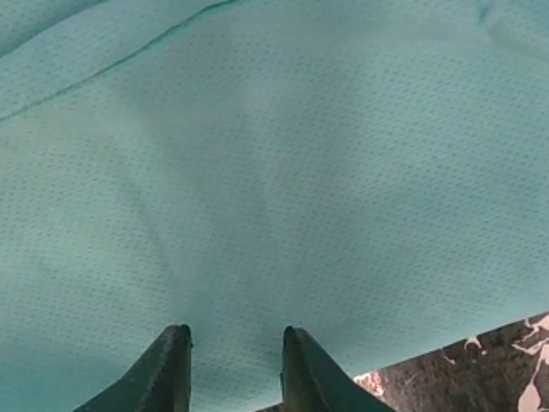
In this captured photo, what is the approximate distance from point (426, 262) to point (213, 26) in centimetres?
7.2

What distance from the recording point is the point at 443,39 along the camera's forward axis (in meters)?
0.14

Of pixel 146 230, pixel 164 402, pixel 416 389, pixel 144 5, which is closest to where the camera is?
pixel 164 402

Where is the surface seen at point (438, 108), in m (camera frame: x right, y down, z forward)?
(0.034, -0.020, 0.141)

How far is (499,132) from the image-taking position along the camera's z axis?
0.14 meters

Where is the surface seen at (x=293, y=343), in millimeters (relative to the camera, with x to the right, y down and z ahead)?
(4, 27, 130)

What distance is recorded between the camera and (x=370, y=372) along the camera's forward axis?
176 mm

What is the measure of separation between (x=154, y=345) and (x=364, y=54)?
2.80 inches

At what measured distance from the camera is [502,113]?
14.4cm

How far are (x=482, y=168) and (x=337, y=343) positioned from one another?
0.06 meters

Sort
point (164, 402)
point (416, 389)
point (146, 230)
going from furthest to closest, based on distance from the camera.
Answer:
1. point (416, 389)
2. point (146, 230)
3. point (164, 402)

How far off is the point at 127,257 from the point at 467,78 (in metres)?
0.08

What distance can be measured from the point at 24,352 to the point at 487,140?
4.67 inches

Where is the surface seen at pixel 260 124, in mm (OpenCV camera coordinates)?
(-3, -17, 140)

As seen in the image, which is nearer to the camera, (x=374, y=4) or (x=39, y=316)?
(x=374, y=4)

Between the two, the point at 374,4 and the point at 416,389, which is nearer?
the point at 374,4

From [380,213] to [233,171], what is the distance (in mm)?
34

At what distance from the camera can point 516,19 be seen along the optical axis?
13.3cm

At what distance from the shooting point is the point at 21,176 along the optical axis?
5.41 inches

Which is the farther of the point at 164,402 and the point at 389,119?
the point at 389,119

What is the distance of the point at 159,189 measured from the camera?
144 mm

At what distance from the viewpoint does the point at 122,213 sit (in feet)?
0.47

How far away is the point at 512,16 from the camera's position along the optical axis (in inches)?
5.25
